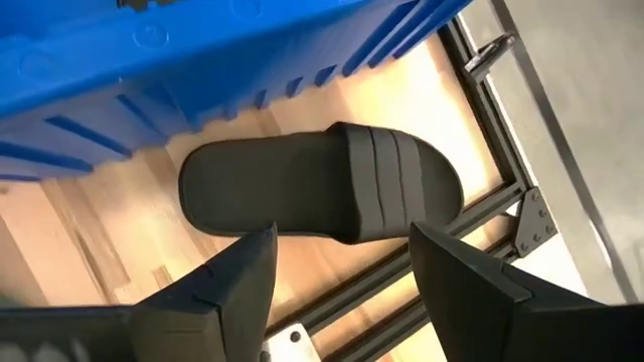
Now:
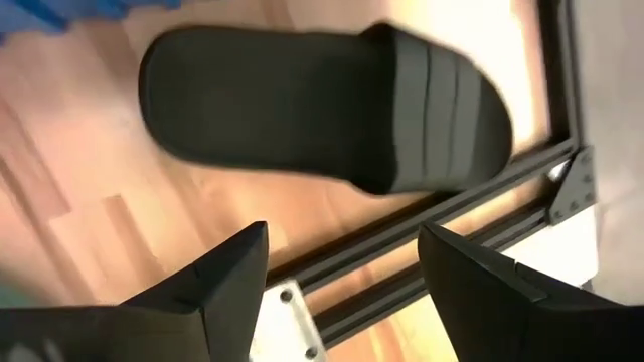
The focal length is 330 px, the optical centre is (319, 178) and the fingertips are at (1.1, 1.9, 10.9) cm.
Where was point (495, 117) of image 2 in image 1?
[440, 171]
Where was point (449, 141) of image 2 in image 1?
[400, 195]
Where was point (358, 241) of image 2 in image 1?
[351, 285]
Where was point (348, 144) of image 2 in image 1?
[326, 208]
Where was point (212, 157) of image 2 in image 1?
[230, 229]
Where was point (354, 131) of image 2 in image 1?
[328, 198]
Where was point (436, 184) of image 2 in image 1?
[396, 231]
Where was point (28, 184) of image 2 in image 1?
[102, 263]
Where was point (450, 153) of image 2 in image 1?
[403, 205]
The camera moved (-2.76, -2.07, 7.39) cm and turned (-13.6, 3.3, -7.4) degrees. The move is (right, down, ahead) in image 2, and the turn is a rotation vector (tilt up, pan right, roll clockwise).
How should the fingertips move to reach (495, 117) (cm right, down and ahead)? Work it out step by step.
Match in image 1: (440, 171)
Lens distortion: small
With the camera's turn undone = (440, 171) rotated by (13.6, -3.3, 7.4) degrees = (427, 107)
Shift in x = 427 - 495 = -68 px
Pixels from centre = 427 - 319 = 108 px
Depth = (focal length * move right - pixels from centre * move ahead) / shift = (330 * (-2.76) - 108 * 7.39) / (-68) = (-910.8 - 798.12) / (-68) = -1708.92 / (-68) = 25.1 cm
Right of the camera: about 13.5 cm
Down from the camera: about -4.8 cm
Offset = (right, down, depth) - fingertips = (13.5, -4.8, 25.1) - (1.1, 1.9, 10.9) = (12.4, -6.7, 14.2) cm
Between the fingers? no
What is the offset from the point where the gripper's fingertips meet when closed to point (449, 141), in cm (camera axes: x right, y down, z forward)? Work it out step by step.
Match in image 1: (400, 195)
Lens distortion: small
With the camera's turn undone = (400, 195) rotated by (13.6, -3.3, 7.4) degrees = (383, 126)
Shift in x = 383 - 449 = -66 px
Pixels from centre = 383 - 319 = 64 px
Depth = (focal length * move right - pixels from centre * move ahead) / shift = (330 * (-2.76) - 64 * 7.39) / (-66) = (-910.8 - 472.96) / (-66) = -1383.76 / (-66) = 21.0 cm
Right of the camera = (x - centre x) * depth / focal length = (449 - 319) * 21.0 / 330 = 8.3 cm
Down from the camera = (y - centre y) * depth / focal length = (141 - 178) * 21.0 / 330 = -2.4 cm
Offset = (right, down, depth) - fingertips = (8.3, -2.4, 21.0) - (1.1, 1.9, 10.9) = (7.2, -4.3, 10.1) cm
Between the fingers? no
